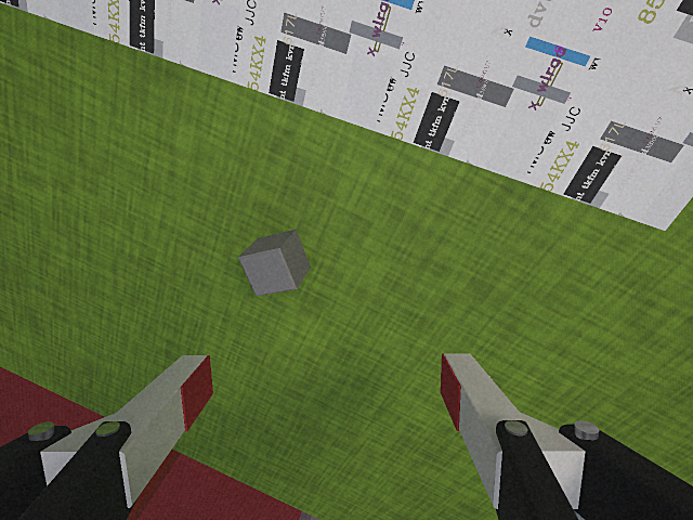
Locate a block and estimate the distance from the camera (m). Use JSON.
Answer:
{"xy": [275, 263], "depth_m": 0.146}

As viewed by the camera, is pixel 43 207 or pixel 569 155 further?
pixel 43 207

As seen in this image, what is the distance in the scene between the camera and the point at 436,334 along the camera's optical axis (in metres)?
0.171

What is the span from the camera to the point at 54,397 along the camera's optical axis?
1.568m

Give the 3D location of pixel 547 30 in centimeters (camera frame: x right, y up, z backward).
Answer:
(6.2, 7.0, -11.3)

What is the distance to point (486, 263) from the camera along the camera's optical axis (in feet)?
0.494

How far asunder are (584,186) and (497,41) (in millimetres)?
58

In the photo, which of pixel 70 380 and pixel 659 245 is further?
pixel 70 380

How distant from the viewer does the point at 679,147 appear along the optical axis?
11.9 centimetres

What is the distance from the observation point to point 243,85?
138mm

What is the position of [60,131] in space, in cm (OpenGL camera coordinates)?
(-12.8, 5.7, -16.4)

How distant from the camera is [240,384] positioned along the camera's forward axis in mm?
215

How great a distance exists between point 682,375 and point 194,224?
8.79 inches

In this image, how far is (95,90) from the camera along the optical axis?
15.2 centimetres

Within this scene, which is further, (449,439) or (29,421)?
(29,421)

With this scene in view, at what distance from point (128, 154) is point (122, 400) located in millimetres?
173

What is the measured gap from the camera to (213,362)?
0.694 ft

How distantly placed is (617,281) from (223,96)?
0.554ft
